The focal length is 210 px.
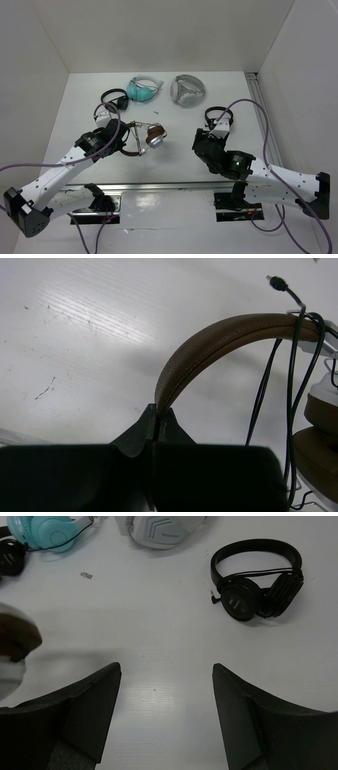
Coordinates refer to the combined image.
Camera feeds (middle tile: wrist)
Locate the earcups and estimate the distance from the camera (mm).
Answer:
[319,433], 185 mm

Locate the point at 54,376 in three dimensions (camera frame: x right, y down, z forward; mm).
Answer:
(-150, -13, 271)

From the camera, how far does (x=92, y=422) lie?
28.8cm

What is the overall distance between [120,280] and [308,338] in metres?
0.227

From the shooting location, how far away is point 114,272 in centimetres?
26.1

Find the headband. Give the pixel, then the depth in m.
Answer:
(211, 344), 0.113 m

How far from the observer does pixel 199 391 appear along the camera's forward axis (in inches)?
11.94

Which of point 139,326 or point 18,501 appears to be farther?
point 139,326

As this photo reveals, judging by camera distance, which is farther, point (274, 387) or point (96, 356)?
point (274, 387)

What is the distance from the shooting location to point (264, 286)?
11.48 inches

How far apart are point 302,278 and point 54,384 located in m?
0.379

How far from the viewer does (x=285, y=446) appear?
1.115ft

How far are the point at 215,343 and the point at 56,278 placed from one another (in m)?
0.241

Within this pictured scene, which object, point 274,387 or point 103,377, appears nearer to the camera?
point 103,377

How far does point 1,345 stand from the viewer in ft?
0.839

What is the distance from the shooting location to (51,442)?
285mm

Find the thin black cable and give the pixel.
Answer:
(289, 380)

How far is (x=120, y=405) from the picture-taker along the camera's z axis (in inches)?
11.43

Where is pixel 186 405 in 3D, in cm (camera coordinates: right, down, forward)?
(2.5, 2.8, 30.4)

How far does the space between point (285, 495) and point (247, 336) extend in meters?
0.100
